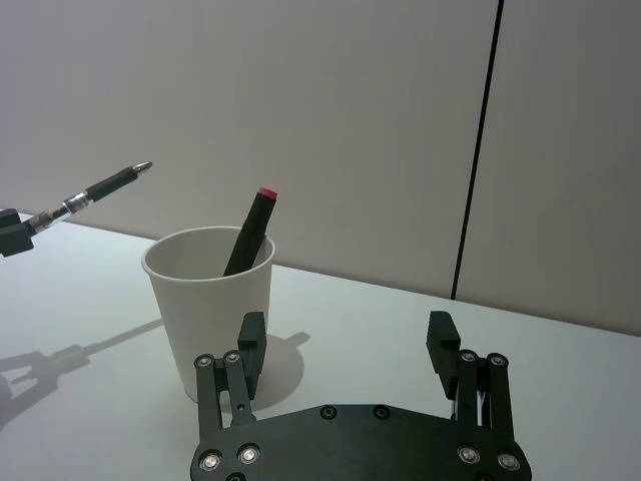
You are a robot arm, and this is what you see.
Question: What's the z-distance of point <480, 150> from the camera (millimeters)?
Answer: about 373 millimeters

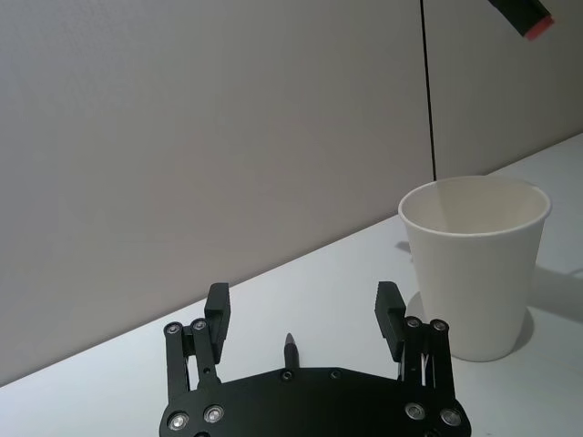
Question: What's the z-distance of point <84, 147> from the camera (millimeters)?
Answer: about 315 millimeters

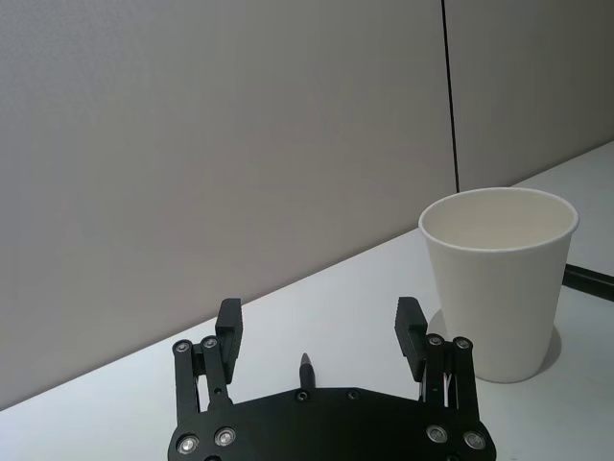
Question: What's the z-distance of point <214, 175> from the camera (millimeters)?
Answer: about 365 millimeters

